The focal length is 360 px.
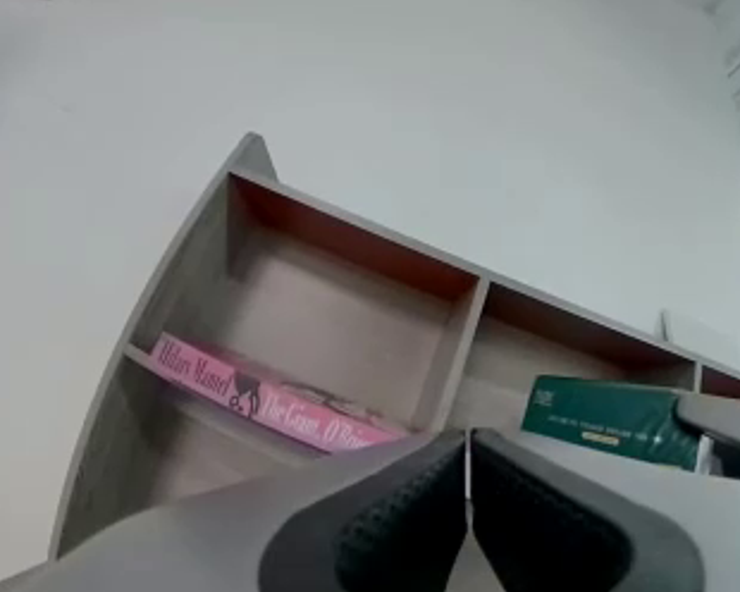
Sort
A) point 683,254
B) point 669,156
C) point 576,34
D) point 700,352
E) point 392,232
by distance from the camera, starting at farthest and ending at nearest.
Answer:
point 576,34, point 669,156, point 683,254, point 700,352, point 392,232

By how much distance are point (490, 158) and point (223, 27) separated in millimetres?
605

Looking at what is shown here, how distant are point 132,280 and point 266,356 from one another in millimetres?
230

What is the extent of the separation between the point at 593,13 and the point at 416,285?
0.979m

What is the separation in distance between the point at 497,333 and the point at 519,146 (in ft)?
1.116

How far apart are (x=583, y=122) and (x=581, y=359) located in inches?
18.84

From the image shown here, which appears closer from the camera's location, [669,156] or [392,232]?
[392,232]

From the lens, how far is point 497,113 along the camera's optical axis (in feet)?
1.901

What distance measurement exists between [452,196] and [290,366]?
0.339 m

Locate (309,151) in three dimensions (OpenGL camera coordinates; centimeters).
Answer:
(-10.2, 22.3, -55.1)

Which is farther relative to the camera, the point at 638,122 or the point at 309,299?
the point at 638,122

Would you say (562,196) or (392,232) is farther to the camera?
(562,196)

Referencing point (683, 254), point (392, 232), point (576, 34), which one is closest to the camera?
point (392, 232)

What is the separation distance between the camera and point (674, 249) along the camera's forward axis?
0.515m

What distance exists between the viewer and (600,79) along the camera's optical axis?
24.49 inches

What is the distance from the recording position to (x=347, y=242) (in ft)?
1.420

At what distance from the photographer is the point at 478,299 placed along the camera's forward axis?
0.356 meters

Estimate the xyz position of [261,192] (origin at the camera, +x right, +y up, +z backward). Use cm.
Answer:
(-12.6, 11.5, -40.6)

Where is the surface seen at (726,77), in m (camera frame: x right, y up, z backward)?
(1.147, 0.732, -0.683)

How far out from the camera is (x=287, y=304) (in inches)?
19.18

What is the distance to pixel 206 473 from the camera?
44.2 cm

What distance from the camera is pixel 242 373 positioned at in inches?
11.95

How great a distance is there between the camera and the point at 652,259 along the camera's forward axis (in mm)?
509
